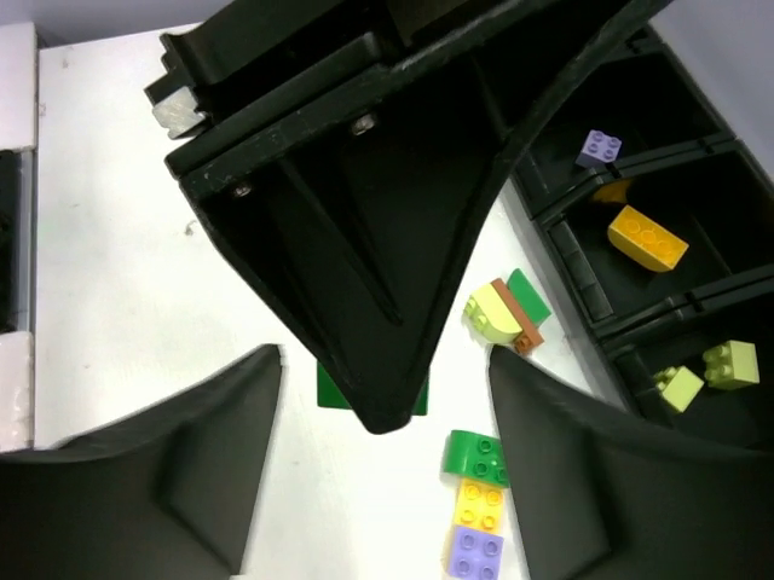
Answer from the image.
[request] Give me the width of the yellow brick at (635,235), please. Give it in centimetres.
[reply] 3.8 centimetres.
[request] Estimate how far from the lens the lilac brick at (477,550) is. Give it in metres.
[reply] 0.316 metres.
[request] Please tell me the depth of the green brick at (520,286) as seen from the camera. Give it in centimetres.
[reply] 39.2 centimetres.
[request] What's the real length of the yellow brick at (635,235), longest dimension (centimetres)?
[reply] 6.4 centimetres.
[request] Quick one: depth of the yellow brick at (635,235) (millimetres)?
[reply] 423 millimetres.
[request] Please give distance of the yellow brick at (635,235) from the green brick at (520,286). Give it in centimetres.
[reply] 12.6 centimetres.
